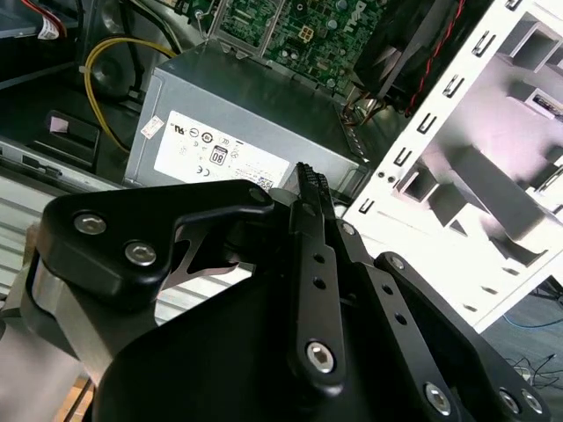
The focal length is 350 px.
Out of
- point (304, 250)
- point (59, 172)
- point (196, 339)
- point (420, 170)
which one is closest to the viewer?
point (196, 339)

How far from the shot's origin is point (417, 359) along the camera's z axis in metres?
0.072

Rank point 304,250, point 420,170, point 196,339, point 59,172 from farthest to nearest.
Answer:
point 420,170, point 59,172, point 304,250, point 196,339

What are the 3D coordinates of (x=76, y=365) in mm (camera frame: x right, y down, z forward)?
(-240, 184, 404)

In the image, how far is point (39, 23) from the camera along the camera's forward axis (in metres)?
0.259

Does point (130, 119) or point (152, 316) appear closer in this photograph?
point (152, 316)

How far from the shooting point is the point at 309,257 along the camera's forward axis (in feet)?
0.299

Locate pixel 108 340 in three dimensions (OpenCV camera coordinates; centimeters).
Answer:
(-3.3, 2.5, 6.5)

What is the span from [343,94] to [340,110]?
0.086 ft

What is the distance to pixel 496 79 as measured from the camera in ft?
1.084

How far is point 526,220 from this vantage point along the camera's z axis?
0.848 feet

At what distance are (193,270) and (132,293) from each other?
35mm

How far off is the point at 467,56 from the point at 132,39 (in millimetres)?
244

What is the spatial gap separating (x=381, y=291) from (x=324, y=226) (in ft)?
0.134

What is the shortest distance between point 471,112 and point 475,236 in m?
0.164

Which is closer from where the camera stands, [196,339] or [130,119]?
[196,339]

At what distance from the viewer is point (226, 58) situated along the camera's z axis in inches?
11.12

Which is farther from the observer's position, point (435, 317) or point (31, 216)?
point (31, 216)

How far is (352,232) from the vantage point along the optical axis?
125mm

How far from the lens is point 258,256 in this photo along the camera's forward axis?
113mm

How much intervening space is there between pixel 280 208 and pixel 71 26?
0.303 metres

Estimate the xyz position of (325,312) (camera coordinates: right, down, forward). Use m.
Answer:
(0.010, 0.022, 0.075)

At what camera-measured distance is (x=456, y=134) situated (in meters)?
0.360
